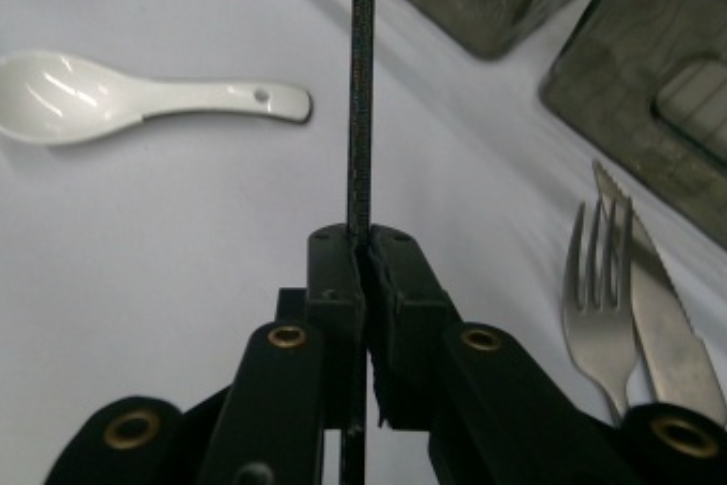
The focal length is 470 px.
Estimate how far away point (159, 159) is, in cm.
19.6
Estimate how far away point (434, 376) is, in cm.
7.1
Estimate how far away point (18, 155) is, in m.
0.203
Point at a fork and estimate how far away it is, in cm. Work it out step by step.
Position in the image: (599, 333)
Opposite edges: (562, 314), (631, 311)
Span in the image = √((631 - 562)² + (314 - 311)²) = 69 px
Actual span ≈ 2.3 cm
Distance = focal length · actual span / span in the image = 470 · 2.3 / 69 = 15.7 cm
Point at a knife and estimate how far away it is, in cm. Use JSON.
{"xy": [680, 372], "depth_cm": 15.3}
